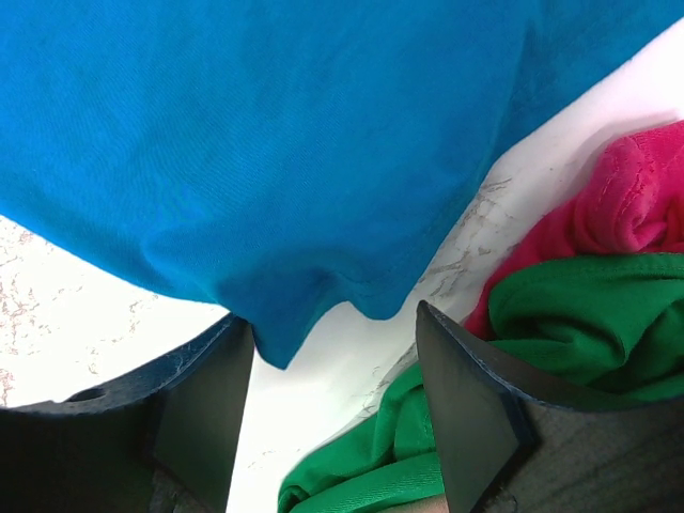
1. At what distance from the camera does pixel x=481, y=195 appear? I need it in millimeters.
141
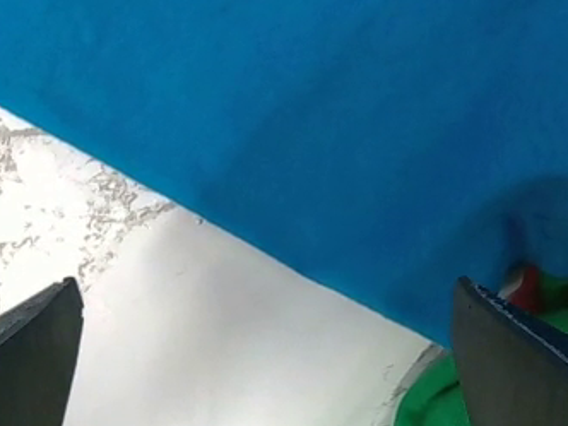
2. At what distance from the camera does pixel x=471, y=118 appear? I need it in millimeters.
169
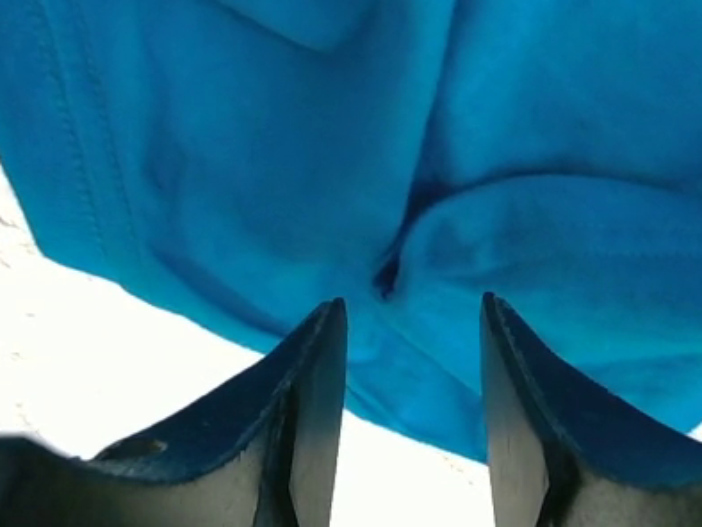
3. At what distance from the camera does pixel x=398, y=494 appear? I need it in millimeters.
247
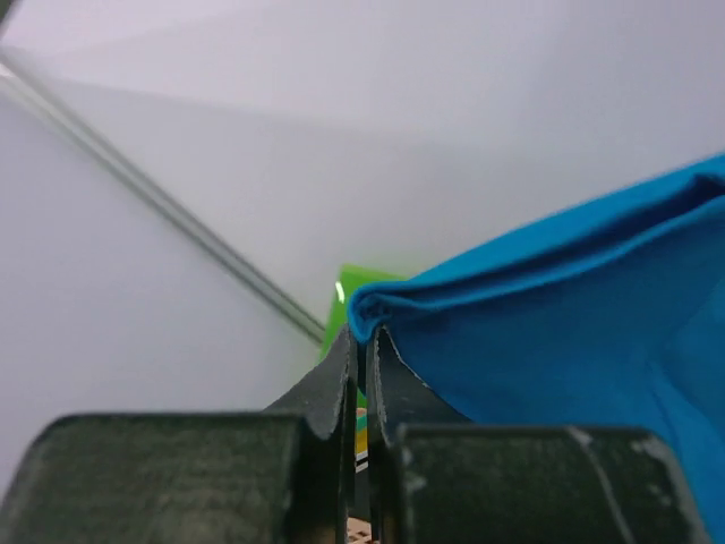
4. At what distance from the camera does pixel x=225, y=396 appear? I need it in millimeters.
571
